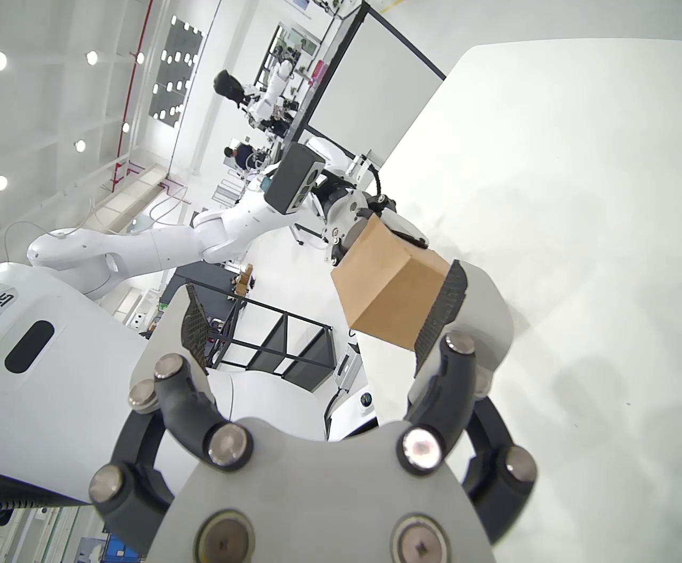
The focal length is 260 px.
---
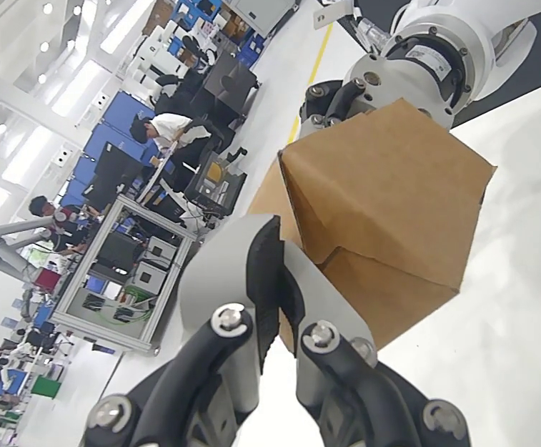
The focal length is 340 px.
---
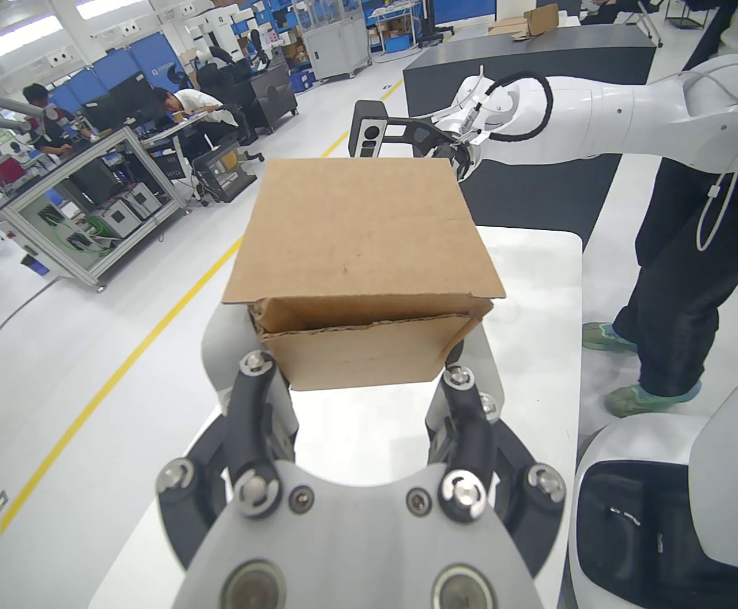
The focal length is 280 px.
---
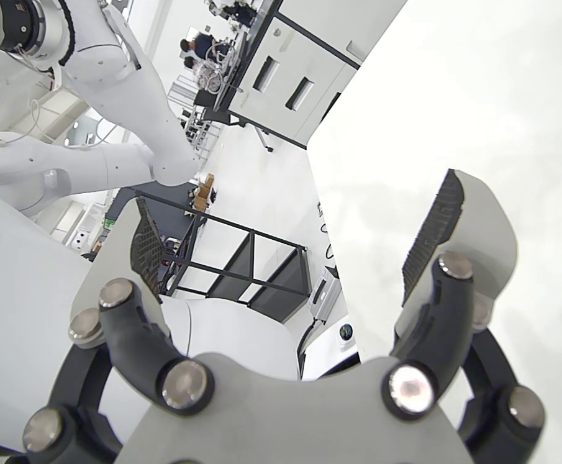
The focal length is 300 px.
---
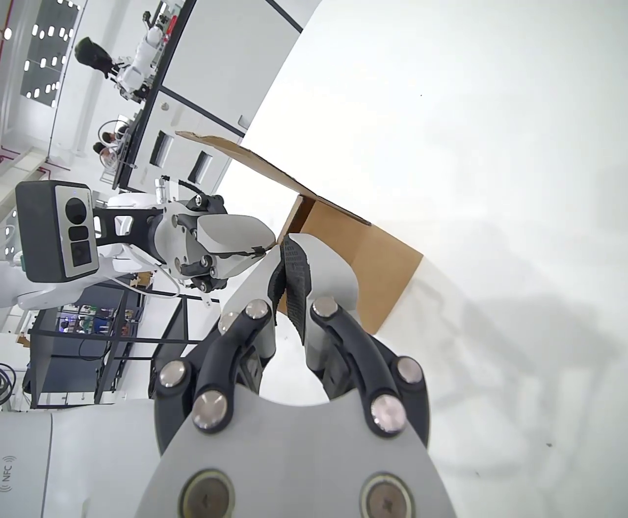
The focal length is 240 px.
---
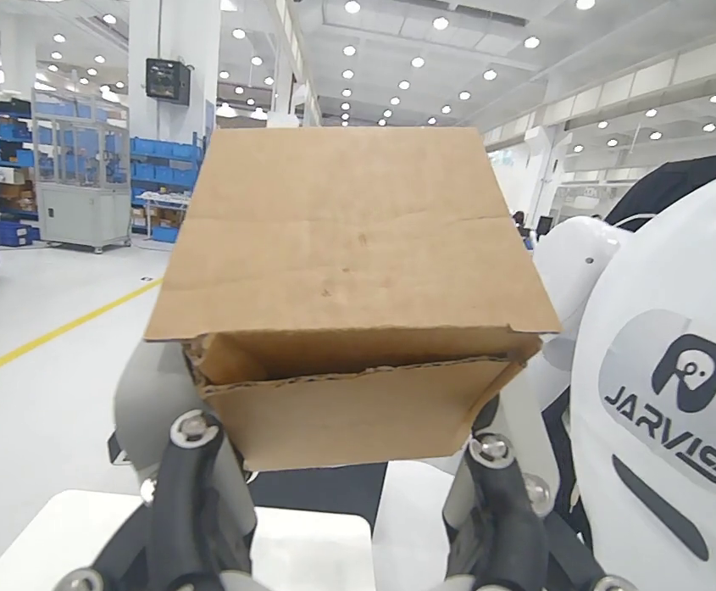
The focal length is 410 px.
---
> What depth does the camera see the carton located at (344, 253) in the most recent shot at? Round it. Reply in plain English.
It's roughly 10 cm from the lens.
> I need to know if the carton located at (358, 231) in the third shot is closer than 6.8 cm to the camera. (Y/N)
N
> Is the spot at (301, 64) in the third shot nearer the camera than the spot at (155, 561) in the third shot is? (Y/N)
N
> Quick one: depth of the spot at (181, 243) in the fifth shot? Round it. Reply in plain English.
It's roughly 20 cm from the lens.
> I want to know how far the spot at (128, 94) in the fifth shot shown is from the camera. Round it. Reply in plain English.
About 166 cm from the camera.
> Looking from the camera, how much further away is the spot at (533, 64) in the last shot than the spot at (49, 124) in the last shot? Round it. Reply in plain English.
The spot at (533, 64) in the last shot is 189 cm farther back.
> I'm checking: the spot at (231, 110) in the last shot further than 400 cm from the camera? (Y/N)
Y
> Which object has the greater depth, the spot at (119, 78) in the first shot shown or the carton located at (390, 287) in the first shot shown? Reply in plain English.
The spot at (119, 78) in the first shot shown, it's more distant.
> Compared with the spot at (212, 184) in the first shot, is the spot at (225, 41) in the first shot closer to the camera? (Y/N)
Y
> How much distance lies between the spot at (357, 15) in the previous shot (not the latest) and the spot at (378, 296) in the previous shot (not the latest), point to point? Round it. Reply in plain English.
That's roughly 45 cm.
